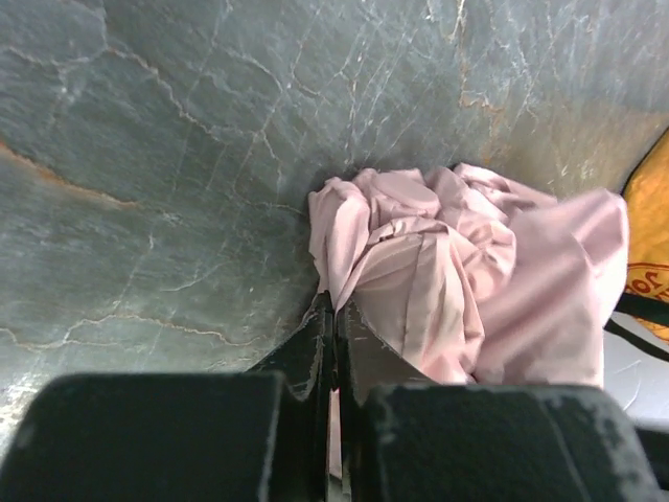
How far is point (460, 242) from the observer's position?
148 millimetres

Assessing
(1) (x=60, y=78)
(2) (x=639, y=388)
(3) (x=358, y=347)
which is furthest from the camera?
(2) (x=639, y=388)

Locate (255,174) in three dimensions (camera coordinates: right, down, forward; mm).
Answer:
(-24, -22, 115)

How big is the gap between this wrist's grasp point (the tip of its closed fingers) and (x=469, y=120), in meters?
0.098

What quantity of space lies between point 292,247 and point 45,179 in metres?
0.076

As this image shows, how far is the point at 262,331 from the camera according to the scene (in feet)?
0.519

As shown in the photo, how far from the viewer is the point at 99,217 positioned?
3.65 inches

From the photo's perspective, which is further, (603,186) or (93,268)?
(603,186)

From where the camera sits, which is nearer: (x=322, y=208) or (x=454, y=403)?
(x=454, y=403)

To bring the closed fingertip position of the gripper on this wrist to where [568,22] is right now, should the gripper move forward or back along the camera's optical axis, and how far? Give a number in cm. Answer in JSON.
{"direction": "forward", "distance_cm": 3.5}

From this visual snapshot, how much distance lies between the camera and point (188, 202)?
0.106 metres

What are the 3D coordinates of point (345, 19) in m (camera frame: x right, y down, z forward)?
(0.001, -0.061, 0.107)

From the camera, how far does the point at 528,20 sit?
16.3cm

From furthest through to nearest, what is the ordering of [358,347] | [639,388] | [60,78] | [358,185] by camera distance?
[639,388] → [358,185] → [358,347] → [60,78]

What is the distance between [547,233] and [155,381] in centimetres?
18.0

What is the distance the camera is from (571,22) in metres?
0.186

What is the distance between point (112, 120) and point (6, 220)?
2.9 cm

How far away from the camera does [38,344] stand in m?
0.099

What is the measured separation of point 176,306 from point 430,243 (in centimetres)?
8.2

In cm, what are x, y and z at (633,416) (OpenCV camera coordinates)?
(47.5, 26.6, 65.6)

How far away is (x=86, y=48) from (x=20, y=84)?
13 millimetres

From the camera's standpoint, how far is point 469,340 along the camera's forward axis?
15.3cm

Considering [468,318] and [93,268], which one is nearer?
[93,268]

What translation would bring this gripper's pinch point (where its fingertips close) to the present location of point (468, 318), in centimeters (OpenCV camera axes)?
(4.9, 0.5, 0.1)

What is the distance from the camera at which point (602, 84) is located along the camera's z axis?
0.834 feet

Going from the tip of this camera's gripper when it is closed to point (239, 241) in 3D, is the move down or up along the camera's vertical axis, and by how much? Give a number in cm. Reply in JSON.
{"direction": "up", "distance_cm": 2.3}
